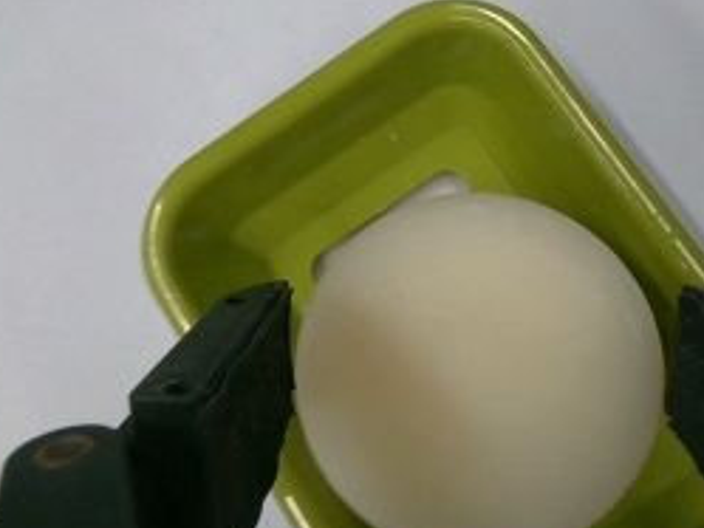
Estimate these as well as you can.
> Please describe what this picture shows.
The picture shows a smooth, rounded, cream-coloured object in a glossy green tray on a pale surface, with the dark jaws of a gripper on either side of it.
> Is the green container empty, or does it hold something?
The green container holds a rounded, cream-coloured object.
> Of the spot at pixel (484, 272) and the green tray @ (247, 193), which has the smaller depth?
It's the spot at pixel (484, 272).
> The spot at pixel (190, 436) — depth? Answer in m.
Estimated at 0.066 m.
> How far do you reckon the green tray @ (247, 193) is from the spot at pixel (190, 436)? Answer in m.
It's about 0.077 m.
